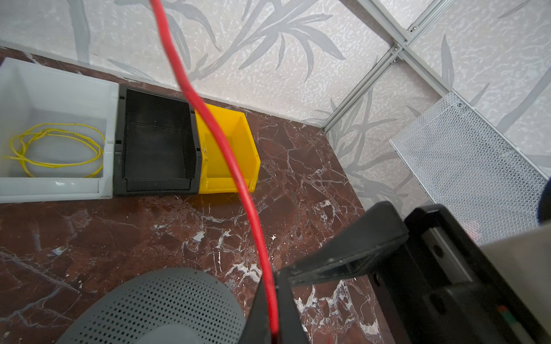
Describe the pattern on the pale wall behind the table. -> The wall has a grey leafy branch pattern on a pale textured background.
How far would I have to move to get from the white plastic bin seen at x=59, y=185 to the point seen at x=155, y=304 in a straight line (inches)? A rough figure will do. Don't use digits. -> Eight inches.
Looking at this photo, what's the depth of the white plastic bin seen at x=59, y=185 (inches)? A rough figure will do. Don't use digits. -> Ten inches.
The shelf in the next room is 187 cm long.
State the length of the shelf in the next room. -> 187 cm
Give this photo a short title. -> Gripper Over a Marbled Tabletop
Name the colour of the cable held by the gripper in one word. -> Red
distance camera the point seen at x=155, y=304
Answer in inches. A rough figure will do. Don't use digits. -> Nine inches.
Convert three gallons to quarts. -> 12 quarts
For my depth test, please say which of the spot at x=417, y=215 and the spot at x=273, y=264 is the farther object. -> The spot at x=273, y=264.
